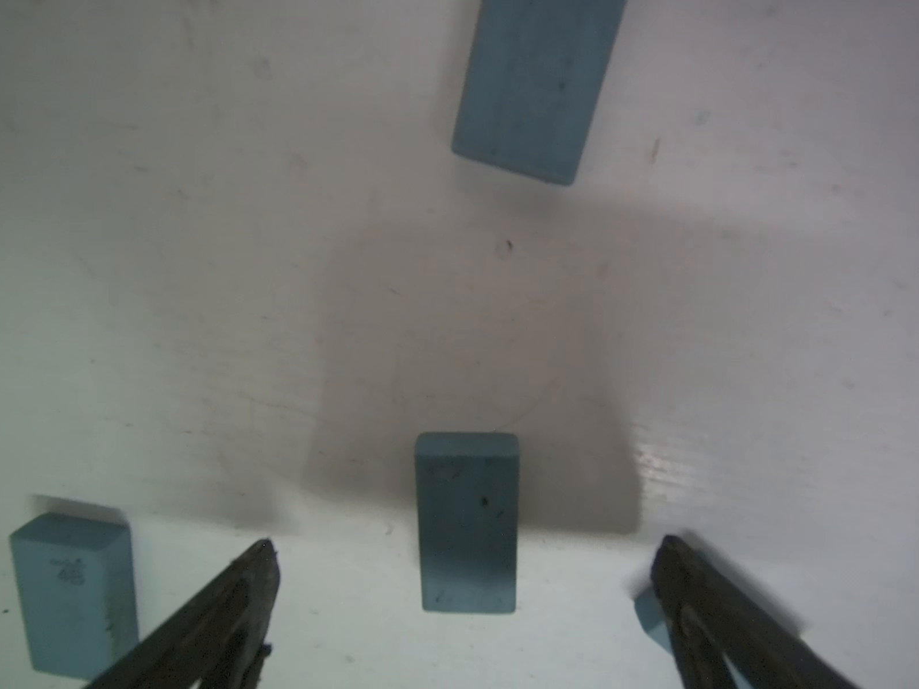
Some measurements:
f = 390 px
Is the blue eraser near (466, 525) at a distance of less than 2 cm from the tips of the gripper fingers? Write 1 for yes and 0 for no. 1
